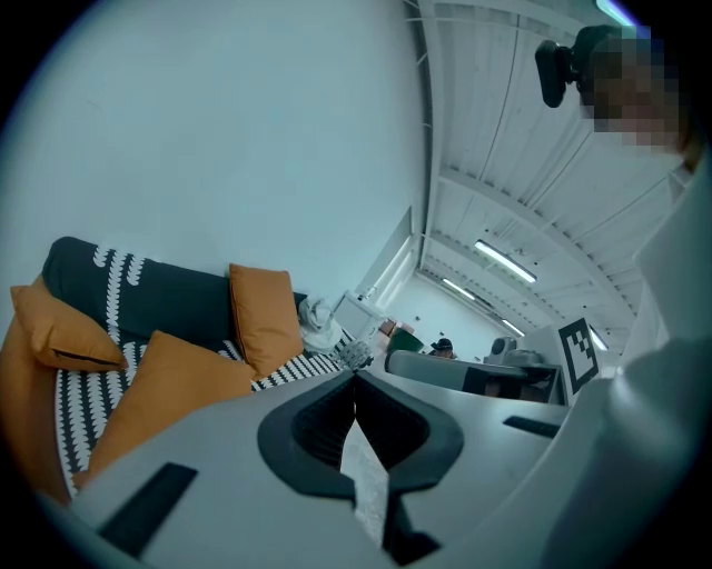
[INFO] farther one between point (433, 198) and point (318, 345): point (433, 198)
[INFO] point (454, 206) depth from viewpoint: 7.5 feet
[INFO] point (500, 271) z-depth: 9.3 feet
